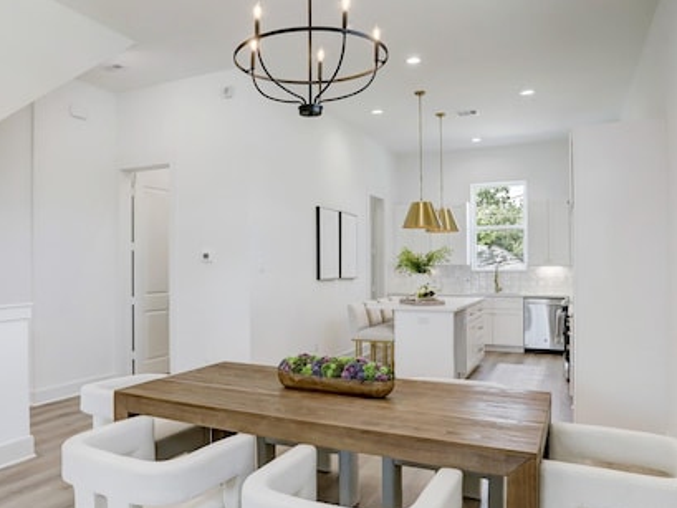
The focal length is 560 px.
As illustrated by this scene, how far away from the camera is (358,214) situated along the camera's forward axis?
306 inches

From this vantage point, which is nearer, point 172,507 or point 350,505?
point 172,507

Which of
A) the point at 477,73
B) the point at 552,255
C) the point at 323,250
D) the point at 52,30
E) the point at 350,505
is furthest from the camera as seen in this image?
the point at 552,255

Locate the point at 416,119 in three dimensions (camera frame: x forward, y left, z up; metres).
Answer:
(7.20, -0.95, 1.66)

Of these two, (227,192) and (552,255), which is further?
(552,255)

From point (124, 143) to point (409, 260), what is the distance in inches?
136

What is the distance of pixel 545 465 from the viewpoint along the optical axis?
5.43 ft

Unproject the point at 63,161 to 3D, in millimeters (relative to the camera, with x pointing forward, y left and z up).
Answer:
(5013, 2553, 860)

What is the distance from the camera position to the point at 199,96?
527 centimetres

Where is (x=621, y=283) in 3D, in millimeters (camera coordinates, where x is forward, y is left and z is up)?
(3833, -1831, -204)

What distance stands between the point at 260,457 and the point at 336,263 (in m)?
4.36

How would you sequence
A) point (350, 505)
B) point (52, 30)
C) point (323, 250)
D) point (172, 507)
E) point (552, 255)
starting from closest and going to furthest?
point (172, 507) → point (350, 505) → point (52, 30) → point (323, 250) → point (552, 255)

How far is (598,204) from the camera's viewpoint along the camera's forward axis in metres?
3.90

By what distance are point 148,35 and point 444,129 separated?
4487 millimetres

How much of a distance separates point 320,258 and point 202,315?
1.77m

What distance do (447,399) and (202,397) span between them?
38.6 inches

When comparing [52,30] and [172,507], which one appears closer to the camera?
[172,507]

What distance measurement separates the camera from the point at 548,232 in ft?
27.9

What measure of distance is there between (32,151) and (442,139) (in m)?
5.63

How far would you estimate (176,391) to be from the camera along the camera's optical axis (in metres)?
2.30

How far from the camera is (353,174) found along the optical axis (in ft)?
24.9

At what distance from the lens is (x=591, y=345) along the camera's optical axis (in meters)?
3.89

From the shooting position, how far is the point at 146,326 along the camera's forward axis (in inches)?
227
